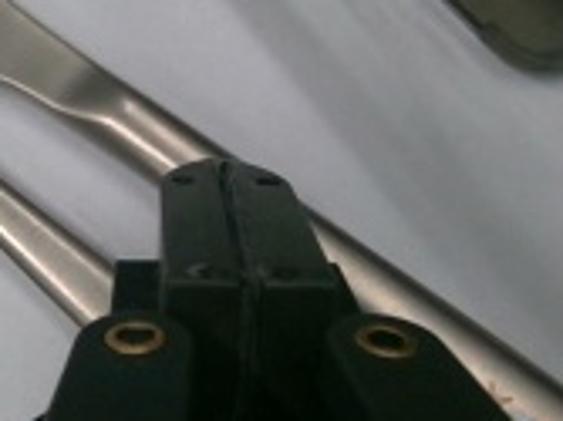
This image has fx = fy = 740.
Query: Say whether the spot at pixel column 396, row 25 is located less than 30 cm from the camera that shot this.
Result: Yep
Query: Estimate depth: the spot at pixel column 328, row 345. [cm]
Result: 7.1 cm
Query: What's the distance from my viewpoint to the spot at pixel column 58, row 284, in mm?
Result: 107 mm
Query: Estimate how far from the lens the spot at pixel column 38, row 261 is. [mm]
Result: 109 mm
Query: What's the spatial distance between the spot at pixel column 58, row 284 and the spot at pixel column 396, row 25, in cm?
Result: 7.1 cm
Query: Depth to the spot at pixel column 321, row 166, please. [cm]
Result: 11.9 cm
